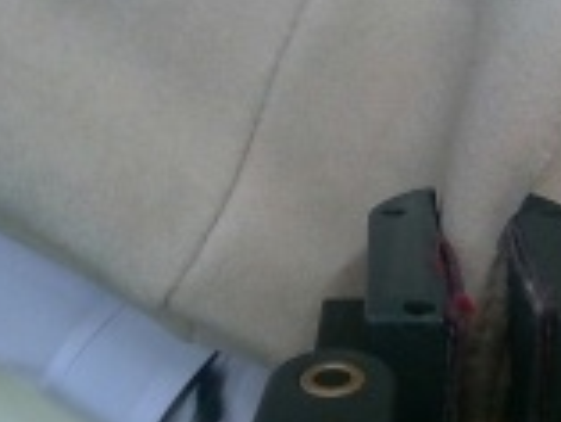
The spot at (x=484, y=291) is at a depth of 96 mm.
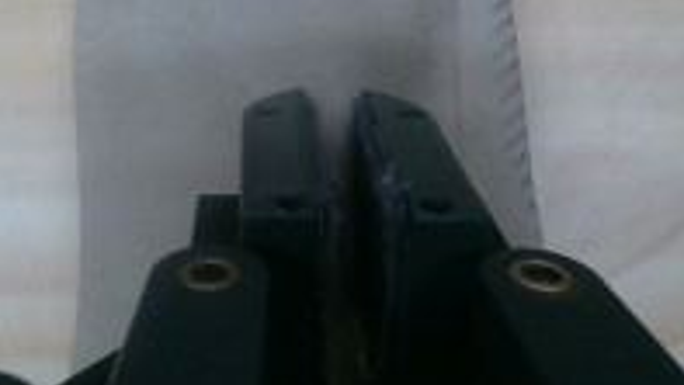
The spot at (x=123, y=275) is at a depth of 120 mm.
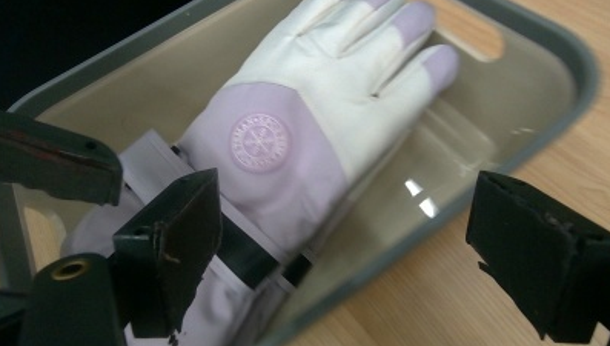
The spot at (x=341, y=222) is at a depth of 218 mm.
